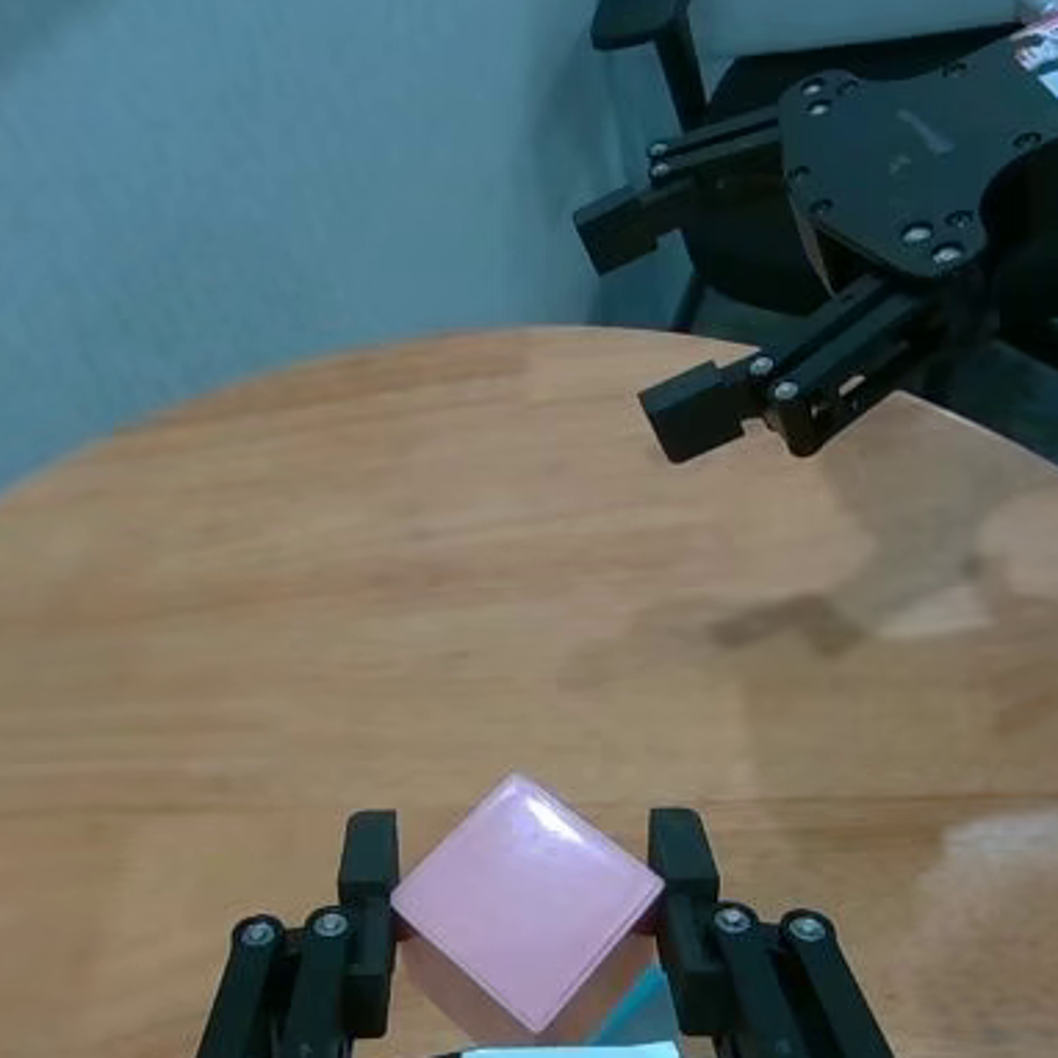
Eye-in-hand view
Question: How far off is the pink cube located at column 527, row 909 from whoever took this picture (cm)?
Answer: Approximately 15.7 centimetres.

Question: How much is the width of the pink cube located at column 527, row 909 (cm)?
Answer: roughly 3.4 centimetres

